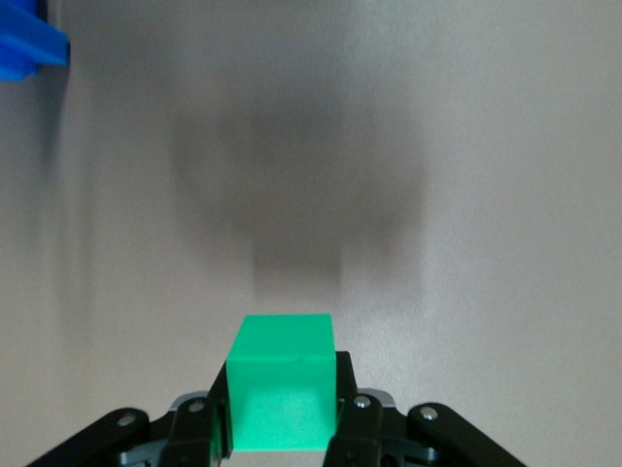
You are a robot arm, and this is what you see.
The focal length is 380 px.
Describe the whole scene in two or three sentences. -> A black gripper at the bottom of the photo holds a green cube between its two fingers. Behind it is a plain, greyish surface with a soft, dark shadow on it. Part of a blue object shows in the top left corner.
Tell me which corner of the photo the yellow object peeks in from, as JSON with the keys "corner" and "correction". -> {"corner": "top left", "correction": "The object peeking in from the corner is blue, not yellow."}
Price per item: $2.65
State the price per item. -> The price per item is $2.65.
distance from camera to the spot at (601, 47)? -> 19.1 centimeters
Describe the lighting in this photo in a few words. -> Soft and dim, with blurry shadows.
